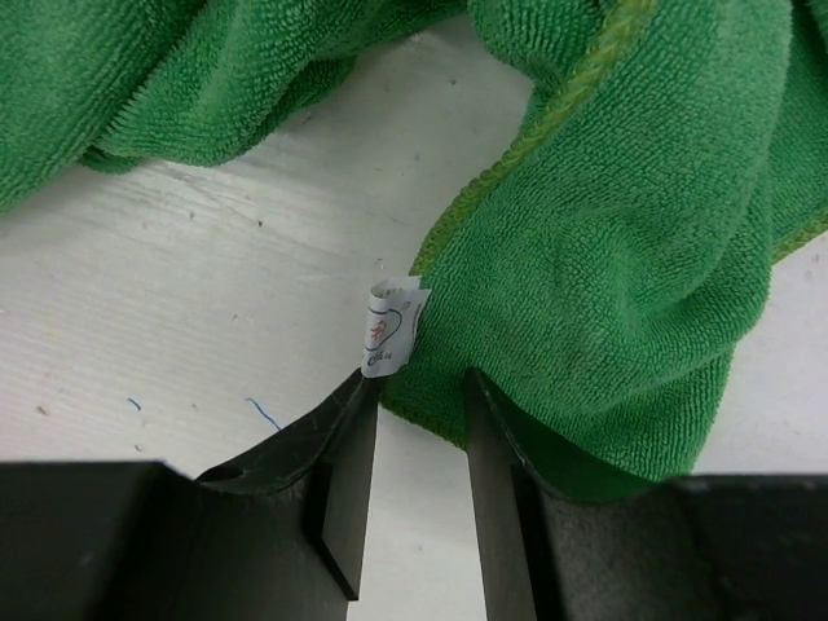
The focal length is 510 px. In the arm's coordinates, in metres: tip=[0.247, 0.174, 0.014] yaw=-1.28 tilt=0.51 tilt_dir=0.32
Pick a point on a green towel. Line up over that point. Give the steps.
Green towel: pixel (621, 233)
Spot straight below the gripper: (419, 379)
Gap right in the image ~ 0.044 m
Gap up in the image ~ 0.047 m
Image right, in the arm's axes = (cos(yaw), sin(yaw)) = (cos(-1.28), sin(-1.28)) = (0.287, -0.958)
Image up, in the arm's axes = (-sin(yaw), cos(yaw)) = (0.958, 0.287)
Move = gap right * image right + gap up * image up = 0.044 * (0.287, -0.958) + 0.047 * (0.958, 0.287) = (0.058, -0.029) m
New position = tip + move = (0.247, 0.174) + (0.058, -0.029) = (0.305, 0.145) m
Length of the move = sqrt(0.058**2 + (-0.029)**2) = 0.065 m
Lined up already (within 0.02 m)? 0.065 >= 0.02, so no
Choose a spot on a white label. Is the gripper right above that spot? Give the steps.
White label: pixel (392, 324)
Spot straight below the gripper: (419, 379)
Gap right in the image ~ -0.007 m
Gap up in the image ~ 0.022 m
Image right, in the arm's axes = (cos(yaw), sin(yaw)) = (cos(-1.28), sin(-1.28)) = (0.287, -0.958)
Image up, in the arm's axes = (-sin(yaw), cos(yaw)) = (0.958, 0.287)
Move = gap right * image right + gap up * image up = -0.007 * (0.287, -0.958) + 0.022 * (0.958, 0.287) = (0.019, 0.013) m
New position = tip + move = (0.247, 0.174) + (0.019, 0.013) = (0.266, 0.187) m
Length of the move = sqrt(0.019**2 + 0.013**2) = 0.023 m
Lined up (within 0.02 m)? 0.023 >= 0.02, so no
